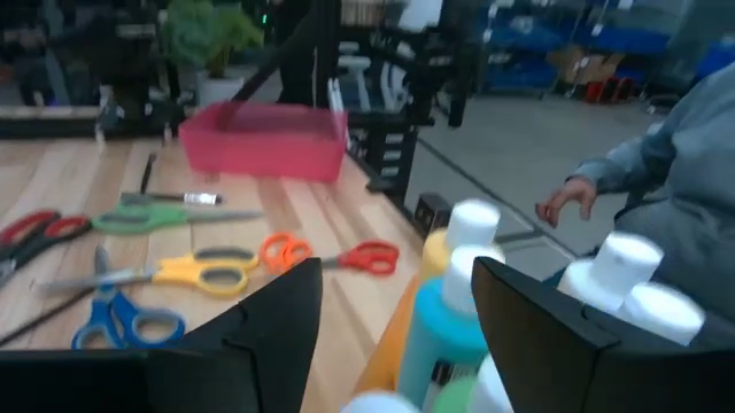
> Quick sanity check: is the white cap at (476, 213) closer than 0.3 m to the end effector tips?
Yes
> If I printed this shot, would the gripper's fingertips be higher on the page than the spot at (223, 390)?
Yes
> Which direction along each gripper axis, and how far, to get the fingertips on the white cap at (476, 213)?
Right 0.051 m / down 0.020 m / forward 0.105 m
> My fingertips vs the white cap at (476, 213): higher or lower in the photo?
Lower
